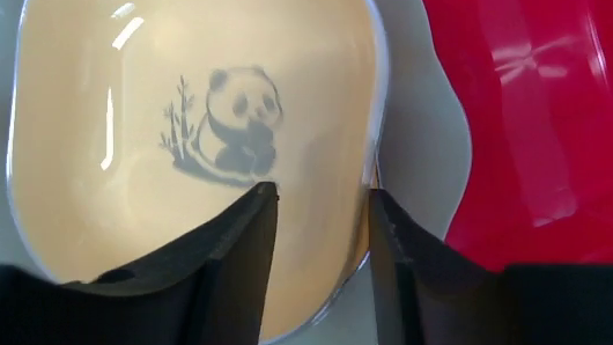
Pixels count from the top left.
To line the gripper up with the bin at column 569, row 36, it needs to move 13.7 cm right.
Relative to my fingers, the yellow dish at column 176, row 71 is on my left.
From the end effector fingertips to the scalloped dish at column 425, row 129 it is 7.2 cm.
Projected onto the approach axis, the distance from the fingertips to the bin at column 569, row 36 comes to 12.9 cm.
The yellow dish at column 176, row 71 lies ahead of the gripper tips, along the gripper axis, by 6.4 cm.
